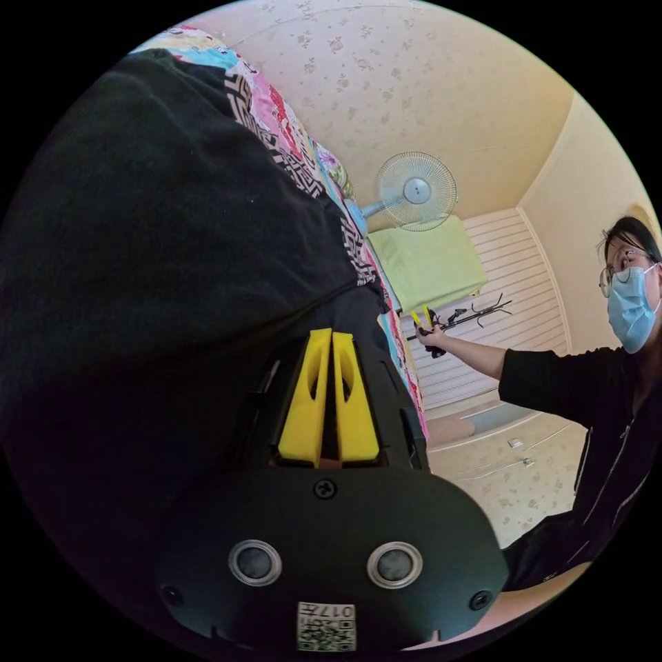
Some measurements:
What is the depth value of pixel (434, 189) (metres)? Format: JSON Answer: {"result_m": 0.789}
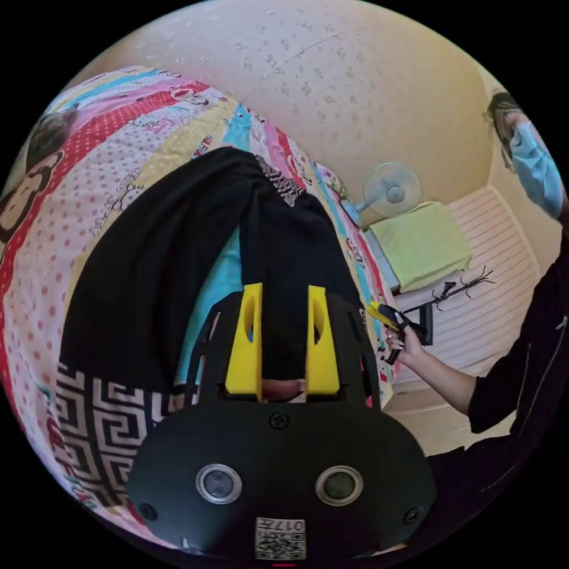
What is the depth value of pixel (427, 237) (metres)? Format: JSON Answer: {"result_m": 1.611}
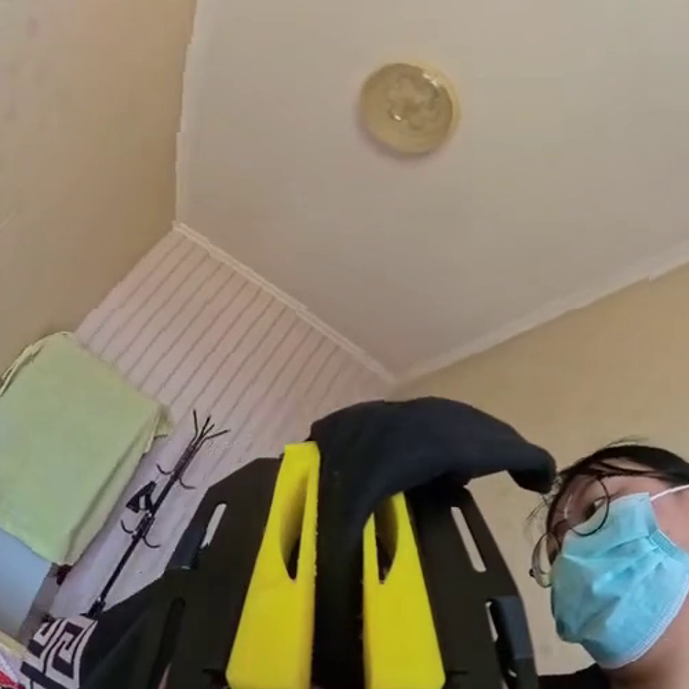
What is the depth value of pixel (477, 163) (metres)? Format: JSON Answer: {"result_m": 1.629}
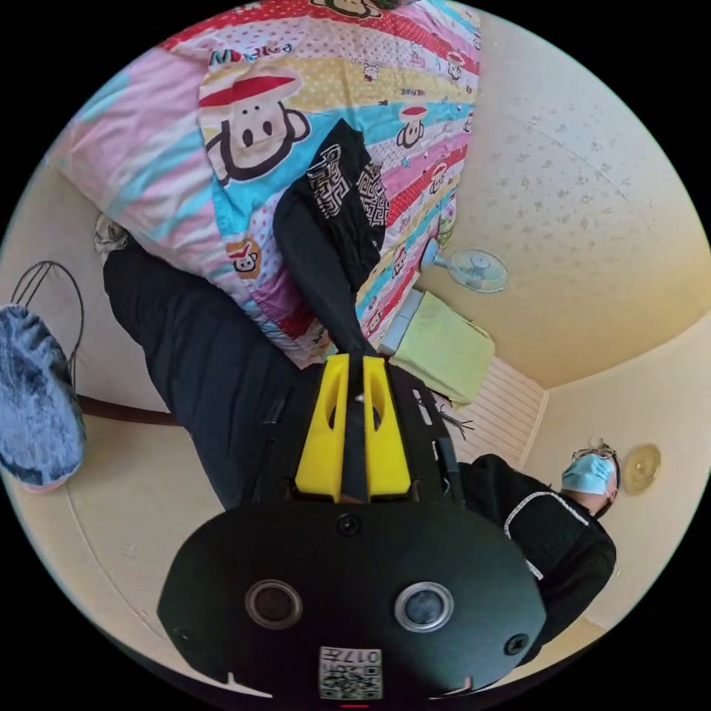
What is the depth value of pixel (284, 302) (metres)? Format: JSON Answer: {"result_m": 0.394}
